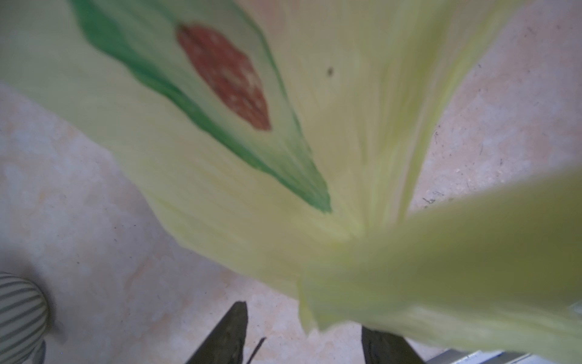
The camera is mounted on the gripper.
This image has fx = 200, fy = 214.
1. Estimate the camera's range to the spot at (73, 168).
18.9 centimeters
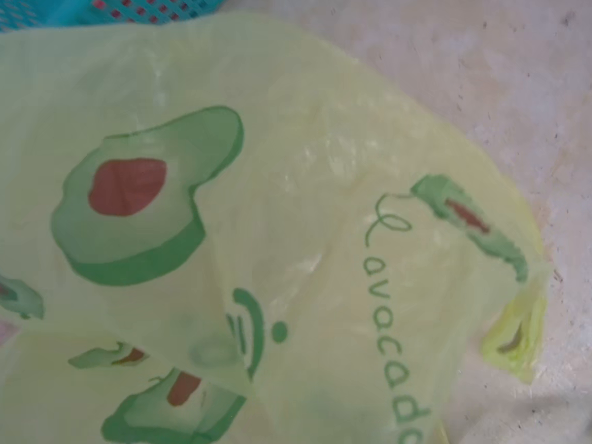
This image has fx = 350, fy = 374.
2. Estimate the camera's range to the spot at (502, 439).
21.5 centimeters
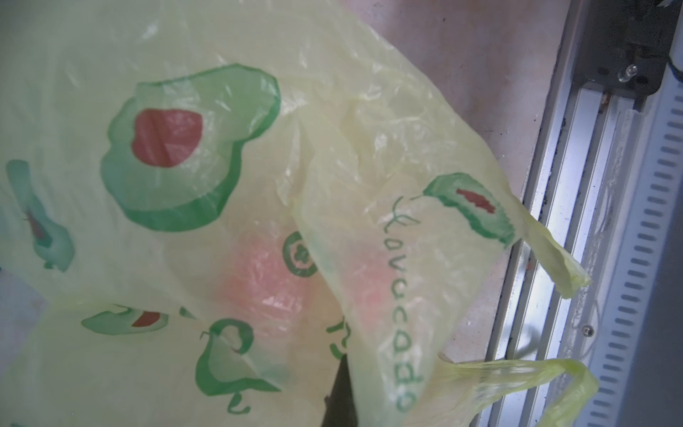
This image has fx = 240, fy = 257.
3. Estimate the camera's range to the spot at (585, 316).
22.7 centimeters
